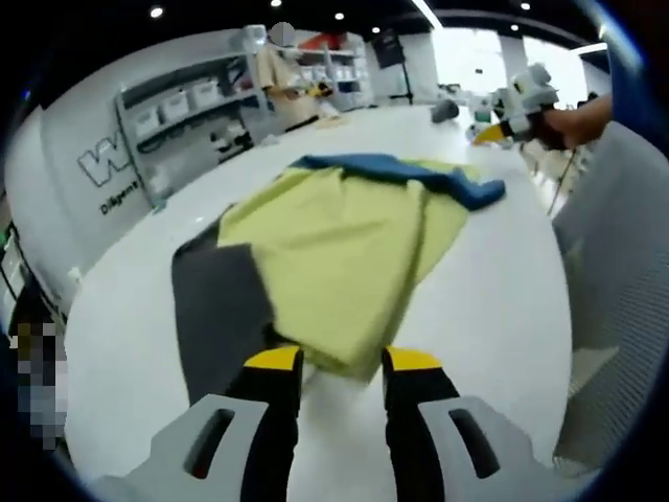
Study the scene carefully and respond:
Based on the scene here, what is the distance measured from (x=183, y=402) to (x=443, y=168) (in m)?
0.445

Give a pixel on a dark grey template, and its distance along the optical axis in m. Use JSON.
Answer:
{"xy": [214, 315], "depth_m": 0.170}

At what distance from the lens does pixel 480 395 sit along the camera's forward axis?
8.9 centimetres

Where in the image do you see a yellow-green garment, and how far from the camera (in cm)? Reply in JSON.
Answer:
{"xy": [335, 251], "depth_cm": 21.2}

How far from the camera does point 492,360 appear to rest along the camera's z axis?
4.07 inches

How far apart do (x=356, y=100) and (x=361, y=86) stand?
1.663 feet

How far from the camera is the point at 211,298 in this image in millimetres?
185

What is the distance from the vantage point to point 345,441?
0.090 meters

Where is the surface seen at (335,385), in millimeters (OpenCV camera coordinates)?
(-3, 83, 120)

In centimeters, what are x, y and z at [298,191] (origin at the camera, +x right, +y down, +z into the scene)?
(-6.7, -9.5, 34.6)

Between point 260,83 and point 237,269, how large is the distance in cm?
144.9

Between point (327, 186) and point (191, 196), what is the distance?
0.559 m

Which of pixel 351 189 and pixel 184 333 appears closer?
pixel 184 333

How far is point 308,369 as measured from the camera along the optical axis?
0.132m

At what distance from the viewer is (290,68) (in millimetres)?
1116

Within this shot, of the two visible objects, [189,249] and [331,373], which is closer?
[331,373]

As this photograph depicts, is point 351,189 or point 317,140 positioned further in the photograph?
point 317,140

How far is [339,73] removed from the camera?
3.076 metres

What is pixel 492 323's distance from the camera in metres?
0.123
